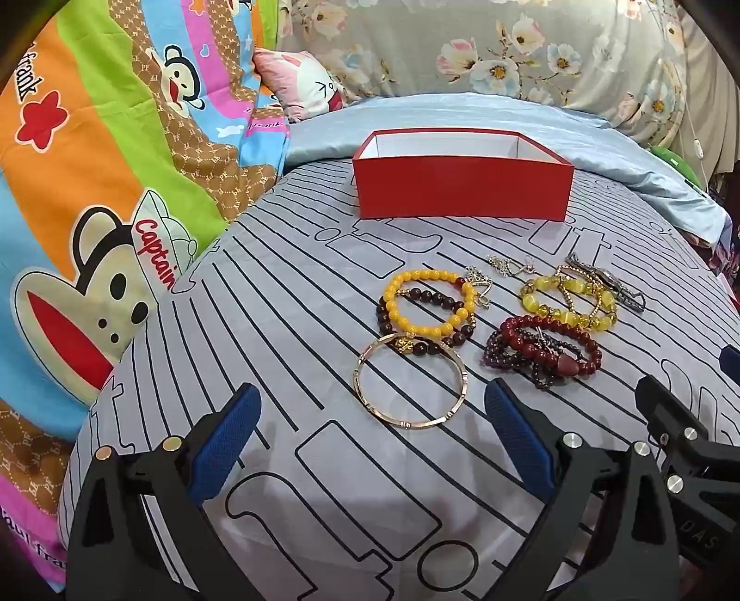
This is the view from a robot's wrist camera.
Of the pink pillow at (301, 83) and the metal watch at (606, 277), the one in front from the camera's view is the metal watch.
Of the open red box at (462, 189) and the spot at (591, 340), the one in front from the camera's view is the spot at (591, 340).
Of the grey lined bedsheet at (287, 333) and the spot at (423, 466), the one in front from the camera's view is the spot at (423, 466).
Of the spot at (514, 292) and the spot at (587, 170), the one in front from the camera's view is the spot at (514, 292).
